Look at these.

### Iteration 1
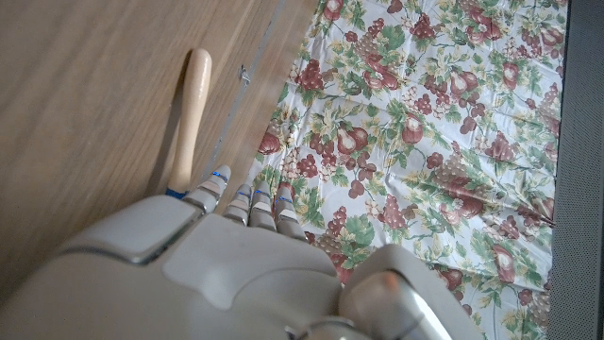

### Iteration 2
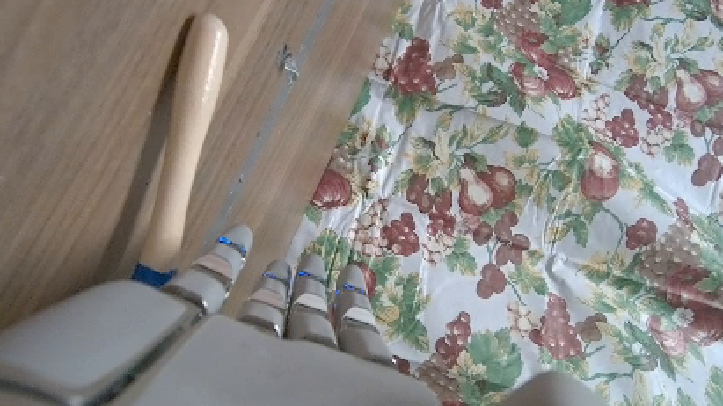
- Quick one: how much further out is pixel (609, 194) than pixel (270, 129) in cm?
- Taking pixel (270, 129) as the reference, pixel (609, 194) is farther away by 26.2cm.
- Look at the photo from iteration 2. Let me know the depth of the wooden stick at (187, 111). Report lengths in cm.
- The distance from the camera to the wooden stick at (187, 111) is 16.9cm.
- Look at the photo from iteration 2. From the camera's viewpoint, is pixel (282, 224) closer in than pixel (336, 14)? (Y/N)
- N.
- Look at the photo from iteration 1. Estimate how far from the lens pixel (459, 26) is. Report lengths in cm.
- The camera is separated from pixel (459, 26) by 69.2cm.
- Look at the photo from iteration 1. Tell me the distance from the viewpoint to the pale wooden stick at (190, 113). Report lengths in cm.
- The distance between the lens and the pale wooden stick at (190, 113) is 15.8cm.
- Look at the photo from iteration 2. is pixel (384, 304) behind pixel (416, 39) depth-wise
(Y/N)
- N.
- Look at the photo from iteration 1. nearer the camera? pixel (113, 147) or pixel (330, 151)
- Between pixel (113, 147) and pixel (330, 151), the one closer to the camera is pixel (113, 147).
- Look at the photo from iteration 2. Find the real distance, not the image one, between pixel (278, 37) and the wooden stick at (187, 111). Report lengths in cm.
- distance from pixel (278, 37) to the wooden stick at (187, 111) is roughly 11.1cm
